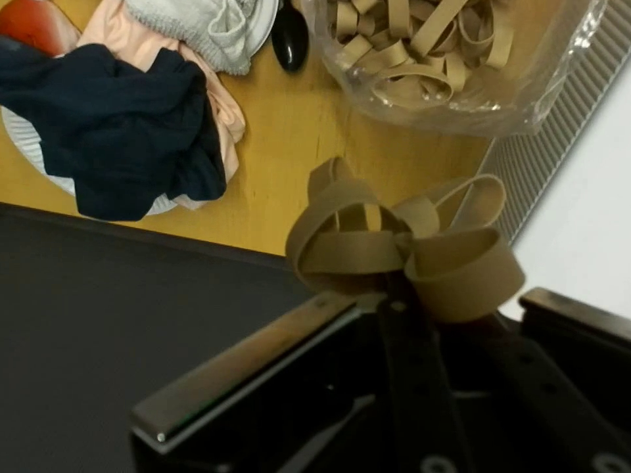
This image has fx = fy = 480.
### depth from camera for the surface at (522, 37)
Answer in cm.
About 29cm.

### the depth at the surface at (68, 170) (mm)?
About 476mm.

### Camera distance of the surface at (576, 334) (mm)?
About 111mm.

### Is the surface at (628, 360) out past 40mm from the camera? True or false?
True.

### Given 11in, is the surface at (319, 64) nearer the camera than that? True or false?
False.

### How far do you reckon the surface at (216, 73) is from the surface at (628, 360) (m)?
About 0.48m.

